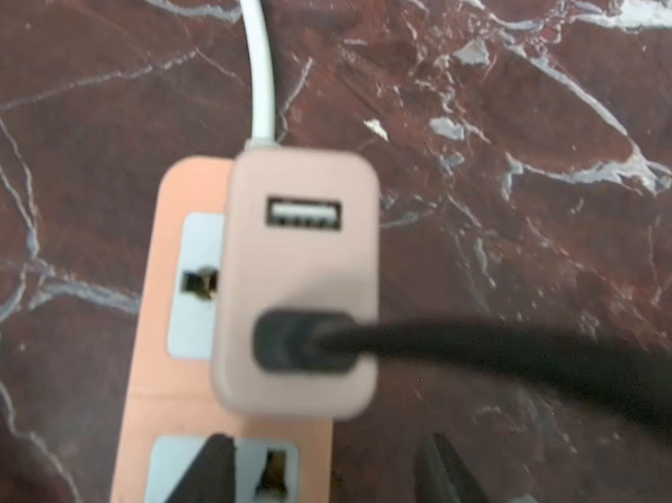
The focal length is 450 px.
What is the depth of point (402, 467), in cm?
13.6
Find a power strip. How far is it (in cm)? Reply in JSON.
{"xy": [176, 413], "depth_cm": 10.6}
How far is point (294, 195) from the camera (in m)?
0.07
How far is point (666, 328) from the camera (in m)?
0.15
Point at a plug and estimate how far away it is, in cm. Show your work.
Pixel: (302, 214)
Endpoints: (218, 280), (378, 284)
Apparent span = √((378 - 218)² + (284 - 280)²) = 160 px
Real span ≈ 2.5 cm
Distance = focal length · real span / apparent span = 450 · 2.5 / 160 = 7.0 cm
